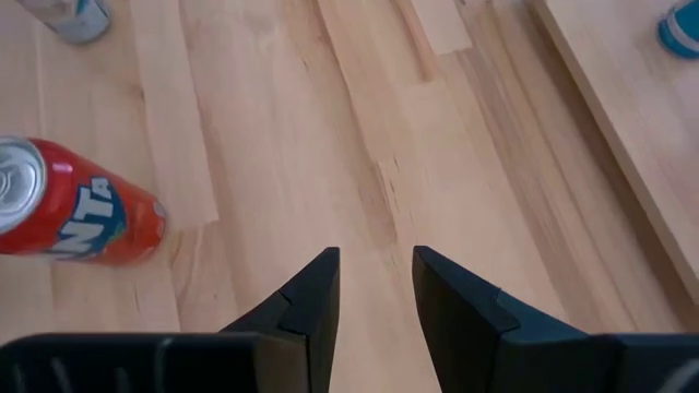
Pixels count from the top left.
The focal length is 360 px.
With x growing to the right, is centre_x minus the silver lid's x less than zero?

No.

If you rotated this photo by 180 degrees, would the silver lid be the higher of the two, compared with the white can at <76, 18>?

Yes.

